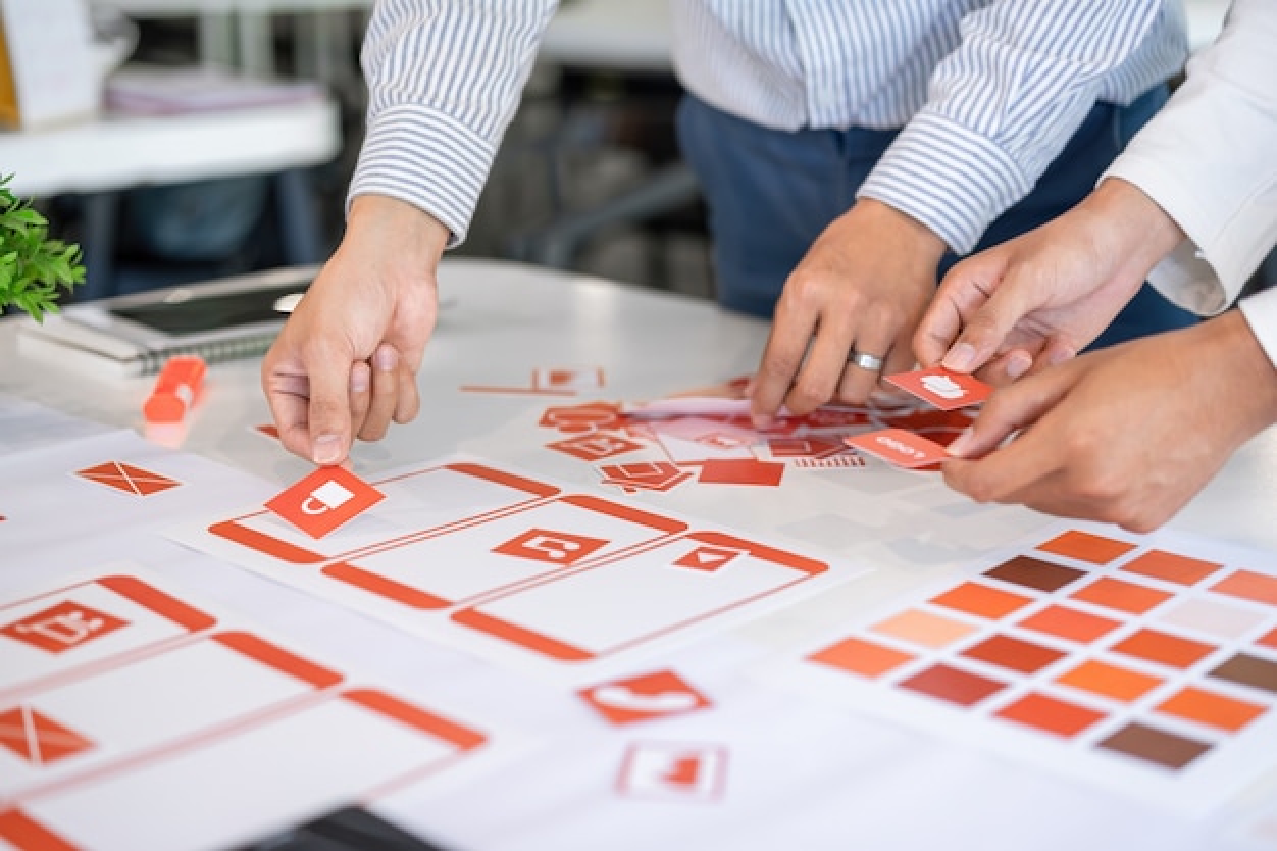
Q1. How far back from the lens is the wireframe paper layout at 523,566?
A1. 125.8 centimeters

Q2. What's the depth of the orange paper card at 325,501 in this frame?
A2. 134.0 centimeters

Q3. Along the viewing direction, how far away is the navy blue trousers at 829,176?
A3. 174.4 centimeters

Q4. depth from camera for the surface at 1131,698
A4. 112.2 centimeters

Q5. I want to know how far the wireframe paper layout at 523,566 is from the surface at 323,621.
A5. 11.3 centimeters

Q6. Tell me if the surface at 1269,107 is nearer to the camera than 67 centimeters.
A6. no

